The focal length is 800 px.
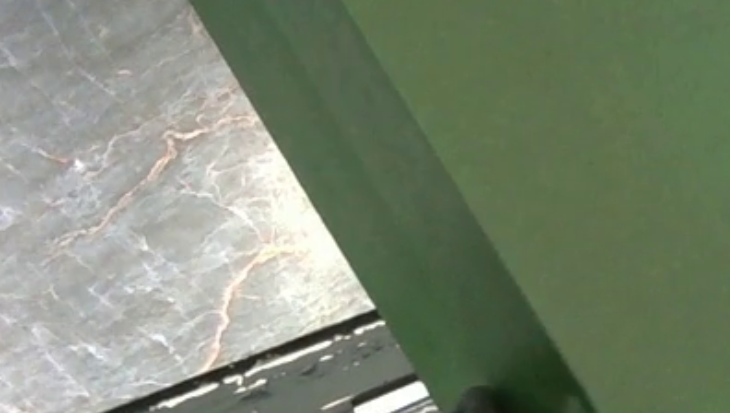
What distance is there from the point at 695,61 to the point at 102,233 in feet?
0.921

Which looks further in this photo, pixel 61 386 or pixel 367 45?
pixel 61 386

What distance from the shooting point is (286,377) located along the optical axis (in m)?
0.406

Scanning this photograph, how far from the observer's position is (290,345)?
0.401m

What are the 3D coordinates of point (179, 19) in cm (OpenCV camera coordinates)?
(-6.6, -6.8, 32.7)

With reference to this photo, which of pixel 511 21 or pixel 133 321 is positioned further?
pixel 133 321

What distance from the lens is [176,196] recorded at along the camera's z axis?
13.83 inches

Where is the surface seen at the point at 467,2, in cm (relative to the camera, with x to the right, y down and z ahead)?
(1.4, -2.8, 11.2)

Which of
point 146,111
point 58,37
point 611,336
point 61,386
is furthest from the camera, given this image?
point 61,386

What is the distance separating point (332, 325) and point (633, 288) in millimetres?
313

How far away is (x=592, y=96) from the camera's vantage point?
0.355ft

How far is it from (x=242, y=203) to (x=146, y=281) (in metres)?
0.051

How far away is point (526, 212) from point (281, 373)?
12.46 inches

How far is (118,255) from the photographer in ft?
1.153

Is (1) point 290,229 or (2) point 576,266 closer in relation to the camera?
(2) point 576,266

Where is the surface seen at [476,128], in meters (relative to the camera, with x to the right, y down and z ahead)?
(0.015, -0.010, 0.107)

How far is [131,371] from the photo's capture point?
0.372 meters

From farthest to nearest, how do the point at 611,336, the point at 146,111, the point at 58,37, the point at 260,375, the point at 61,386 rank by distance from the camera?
the point at 260,375, the point at 61,386, the point at 146,111, the point at 58,37, the point at 611,336

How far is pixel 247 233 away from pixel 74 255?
2.65 inches

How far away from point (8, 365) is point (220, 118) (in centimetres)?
13.0

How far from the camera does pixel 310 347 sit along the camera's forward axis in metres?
0.406

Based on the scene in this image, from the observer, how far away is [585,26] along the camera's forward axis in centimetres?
11.1

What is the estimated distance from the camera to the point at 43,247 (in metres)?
0.339
